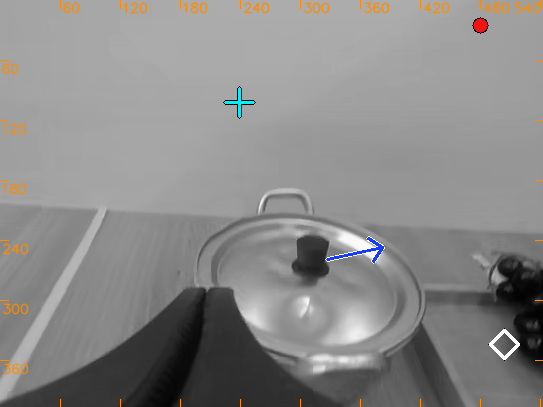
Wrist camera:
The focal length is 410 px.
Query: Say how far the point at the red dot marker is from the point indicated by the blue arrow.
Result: That's roughly 25.9 centimetres.
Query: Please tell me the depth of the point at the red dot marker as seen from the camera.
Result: Around 42.6 centimetres.
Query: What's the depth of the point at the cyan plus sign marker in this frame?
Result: Its depth is about 44.6 centimetres.
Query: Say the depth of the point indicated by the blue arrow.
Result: Maybe 35.2 centimetres.
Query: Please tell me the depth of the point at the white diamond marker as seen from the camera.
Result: Its depth is about 35.6 centimetres.
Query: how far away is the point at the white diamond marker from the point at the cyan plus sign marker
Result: 33.9 centimetres
